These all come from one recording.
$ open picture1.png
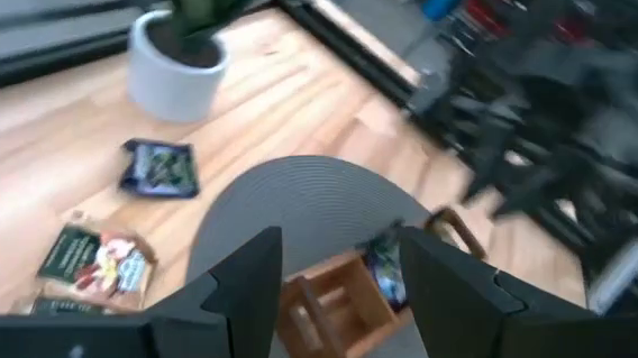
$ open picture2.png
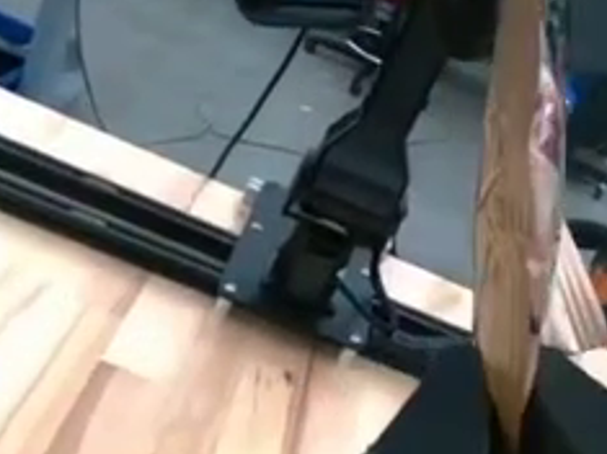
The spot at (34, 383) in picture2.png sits 54.8 cm from the camera.
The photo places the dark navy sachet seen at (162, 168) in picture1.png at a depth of 34.8 cm.
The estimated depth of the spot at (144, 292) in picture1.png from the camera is 27.5 cm.
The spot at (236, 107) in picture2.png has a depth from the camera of 326.6 cm.
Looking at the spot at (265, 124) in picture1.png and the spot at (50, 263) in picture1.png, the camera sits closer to the spot at (50, 263) in picture1.png.
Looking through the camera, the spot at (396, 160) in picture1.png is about 56.2 cm away.
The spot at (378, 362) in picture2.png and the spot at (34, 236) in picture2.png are 28.8 cm apart.
